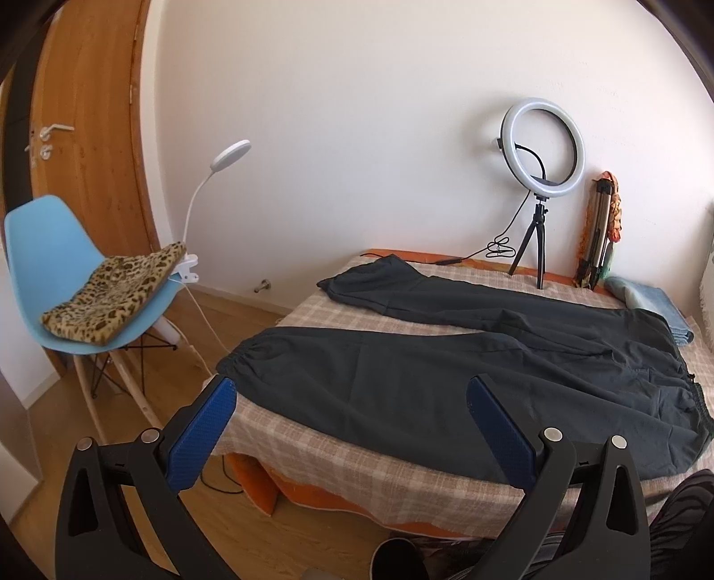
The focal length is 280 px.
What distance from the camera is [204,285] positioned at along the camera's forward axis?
1.372m

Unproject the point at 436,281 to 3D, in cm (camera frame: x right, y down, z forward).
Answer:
(18.4, -3.4, 57.8)

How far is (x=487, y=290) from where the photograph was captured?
21.05 inches

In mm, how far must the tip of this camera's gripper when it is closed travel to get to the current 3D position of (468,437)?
218

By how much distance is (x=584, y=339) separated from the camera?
1.153 ft

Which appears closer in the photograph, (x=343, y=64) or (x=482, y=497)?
(x=482, y=497)

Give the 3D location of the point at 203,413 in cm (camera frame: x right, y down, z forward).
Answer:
(-5.0, 3.9, 7.7)

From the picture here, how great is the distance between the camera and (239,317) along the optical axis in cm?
116.7

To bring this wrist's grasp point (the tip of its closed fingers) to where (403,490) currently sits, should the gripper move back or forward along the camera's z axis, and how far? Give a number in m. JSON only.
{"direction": "forward", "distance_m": 0.100}

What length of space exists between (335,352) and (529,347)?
1.001ft

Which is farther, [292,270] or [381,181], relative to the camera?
[292,270]

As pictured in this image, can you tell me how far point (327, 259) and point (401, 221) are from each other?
300 mm

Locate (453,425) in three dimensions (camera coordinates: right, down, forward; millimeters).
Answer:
(116, 147, 275)

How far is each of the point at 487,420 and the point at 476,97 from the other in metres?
0.741

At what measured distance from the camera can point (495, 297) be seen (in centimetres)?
48.3

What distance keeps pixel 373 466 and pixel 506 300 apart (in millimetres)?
395

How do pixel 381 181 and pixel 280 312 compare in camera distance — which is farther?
pixel 280 312

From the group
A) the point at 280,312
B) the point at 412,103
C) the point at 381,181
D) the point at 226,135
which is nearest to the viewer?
the point at 412,103

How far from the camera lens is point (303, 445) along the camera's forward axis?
280 mm

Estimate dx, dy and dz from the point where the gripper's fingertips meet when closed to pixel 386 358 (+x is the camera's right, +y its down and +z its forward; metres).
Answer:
(0.049, 0.052, 0.255)

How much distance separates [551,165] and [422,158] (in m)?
0.350

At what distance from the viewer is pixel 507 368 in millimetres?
331

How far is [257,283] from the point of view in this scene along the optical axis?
1.161 metres

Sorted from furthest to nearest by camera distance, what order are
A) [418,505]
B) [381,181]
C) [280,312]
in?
[280,312], [381,181], [418,505]

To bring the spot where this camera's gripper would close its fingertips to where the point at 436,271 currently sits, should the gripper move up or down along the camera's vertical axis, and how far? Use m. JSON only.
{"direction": "up", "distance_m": 0.097}

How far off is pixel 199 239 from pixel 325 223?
2.498 feet

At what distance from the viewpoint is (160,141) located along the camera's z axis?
3.387ft
